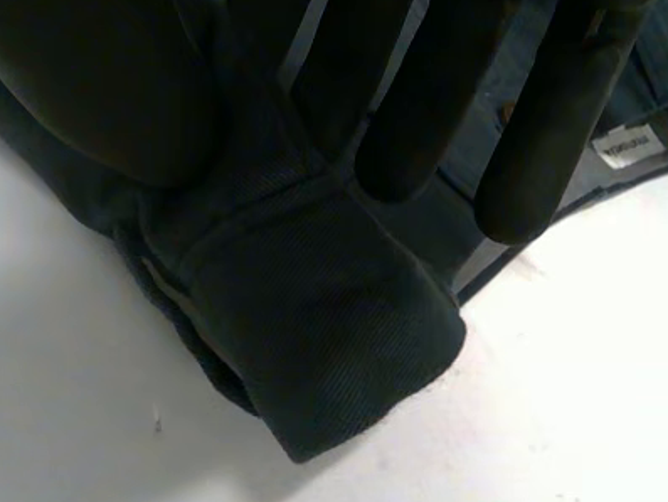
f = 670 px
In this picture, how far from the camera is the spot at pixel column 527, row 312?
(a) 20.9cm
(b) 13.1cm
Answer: a
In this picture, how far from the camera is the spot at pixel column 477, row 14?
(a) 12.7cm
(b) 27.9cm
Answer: a
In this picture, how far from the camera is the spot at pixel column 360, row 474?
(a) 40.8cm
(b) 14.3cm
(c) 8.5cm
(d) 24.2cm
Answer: b
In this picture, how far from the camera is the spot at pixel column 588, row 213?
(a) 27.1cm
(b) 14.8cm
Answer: a
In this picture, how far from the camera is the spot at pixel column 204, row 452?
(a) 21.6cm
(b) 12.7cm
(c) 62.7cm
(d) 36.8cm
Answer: b
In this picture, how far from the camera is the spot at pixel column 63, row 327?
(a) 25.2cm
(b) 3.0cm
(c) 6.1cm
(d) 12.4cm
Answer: d
